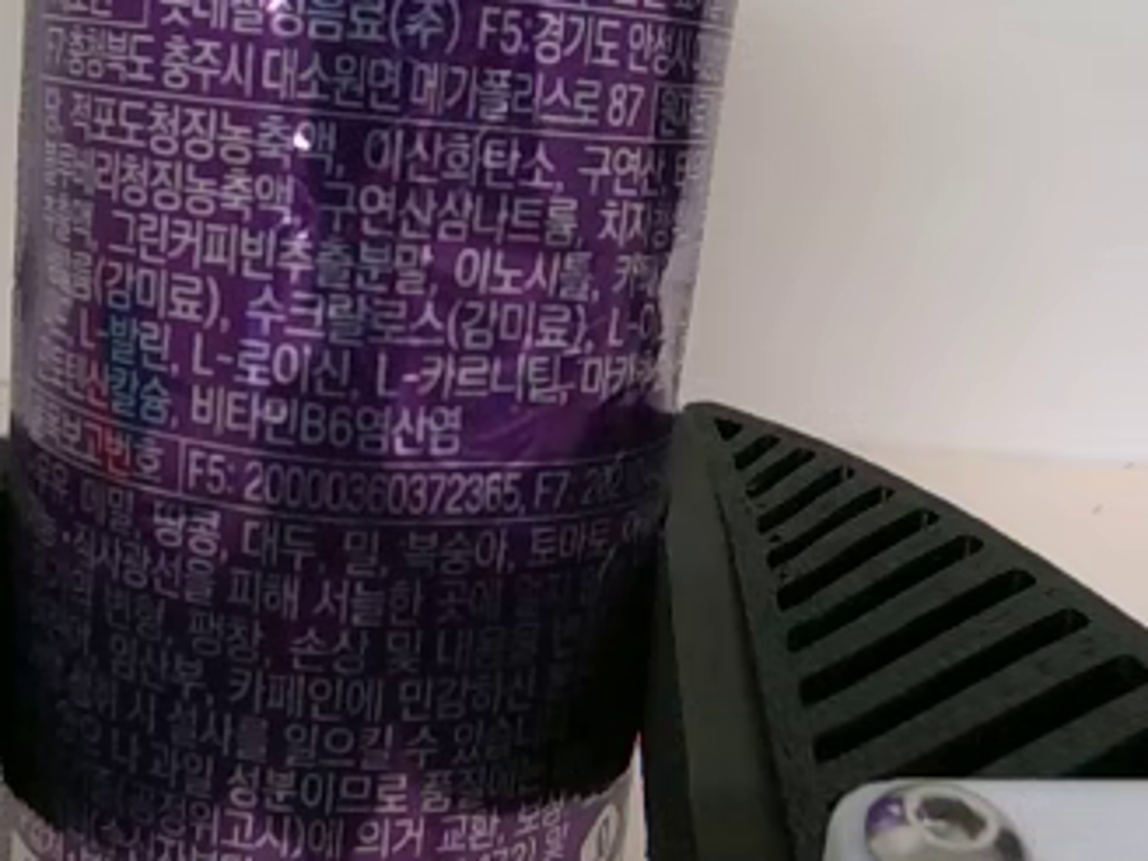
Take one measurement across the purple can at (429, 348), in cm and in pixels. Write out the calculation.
Physical size ≈ 5.0 cm
Edges: (15, 334), (680, 357)
Apparent size = √((680 - 15)² + (357 - 334)²) = 665 px
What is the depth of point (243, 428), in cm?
9.1
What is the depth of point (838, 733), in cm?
8.3
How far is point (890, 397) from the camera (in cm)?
26.2
